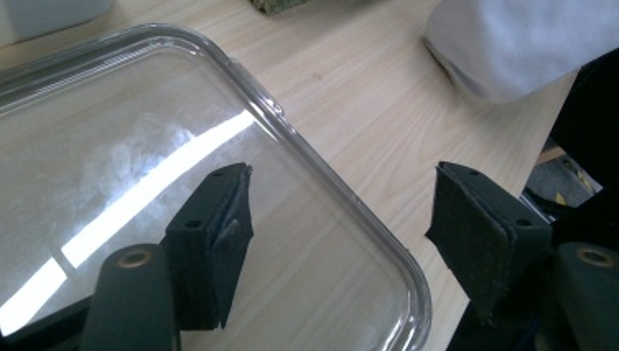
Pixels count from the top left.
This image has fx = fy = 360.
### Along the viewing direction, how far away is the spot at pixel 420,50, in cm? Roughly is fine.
Roughly 27 cm from the viewpoint.

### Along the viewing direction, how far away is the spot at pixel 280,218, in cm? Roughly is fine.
Roughly 17 cm from the viewpoint.

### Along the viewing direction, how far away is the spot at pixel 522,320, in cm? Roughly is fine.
Roughly 7 cm from the viewpoint.

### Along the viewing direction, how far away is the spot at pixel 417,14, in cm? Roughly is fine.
Roughly 29 cm from the viewpoint.

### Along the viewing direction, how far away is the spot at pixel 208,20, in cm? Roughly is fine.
Roughly 20 cm from the viewpoint.

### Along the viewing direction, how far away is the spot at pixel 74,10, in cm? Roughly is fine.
Roughly 15 cm from the viewpoint.

